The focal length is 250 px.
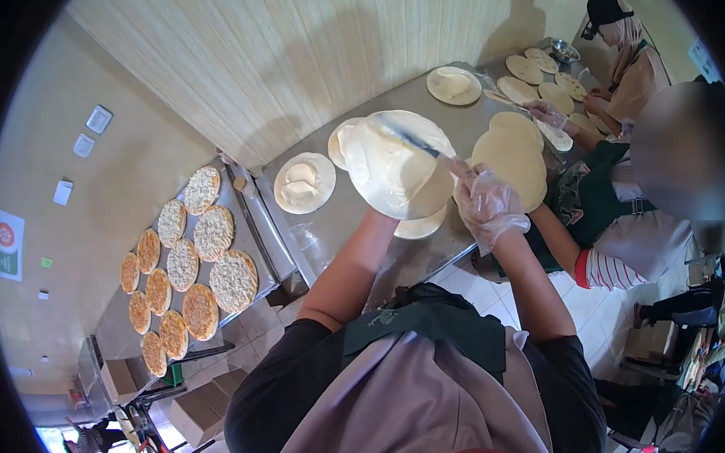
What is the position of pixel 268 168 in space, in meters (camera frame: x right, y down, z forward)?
(-0.318, -0.197, 0.793)

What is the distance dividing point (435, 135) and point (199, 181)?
85.3 cm

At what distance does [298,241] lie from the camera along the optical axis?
721mm

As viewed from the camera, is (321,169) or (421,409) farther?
(321,169)

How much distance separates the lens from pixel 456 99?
0.739 metres

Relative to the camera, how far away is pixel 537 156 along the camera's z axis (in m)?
0.474

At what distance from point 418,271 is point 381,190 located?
2.081 feet

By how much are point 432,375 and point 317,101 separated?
759 mm

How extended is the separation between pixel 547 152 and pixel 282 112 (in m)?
0.855

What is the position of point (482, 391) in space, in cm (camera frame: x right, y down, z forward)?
(10.5, 14.5, 16.8)

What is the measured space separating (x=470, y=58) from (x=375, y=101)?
0.489 m

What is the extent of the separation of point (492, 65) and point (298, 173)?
1077mm

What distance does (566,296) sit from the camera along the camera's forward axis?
3.559ft

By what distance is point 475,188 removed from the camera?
0.998ft

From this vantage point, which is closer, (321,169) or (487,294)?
(321,169)

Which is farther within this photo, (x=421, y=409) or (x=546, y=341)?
(x=546, y=341)

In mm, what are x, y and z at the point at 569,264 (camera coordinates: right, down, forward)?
(472, 80, 424)

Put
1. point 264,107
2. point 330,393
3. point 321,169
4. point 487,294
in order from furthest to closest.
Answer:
point 487,294 > point 321,169 > point 264,107 > point 330,393

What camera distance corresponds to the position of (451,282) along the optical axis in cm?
132.1

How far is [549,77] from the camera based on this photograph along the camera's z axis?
2.638 ft

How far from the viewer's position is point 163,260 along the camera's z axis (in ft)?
2.557

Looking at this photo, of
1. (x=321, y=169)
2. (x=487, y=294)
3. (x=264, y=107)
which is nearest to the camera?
(x=264, y=107)

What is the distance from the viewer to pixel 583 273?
1.256 ft
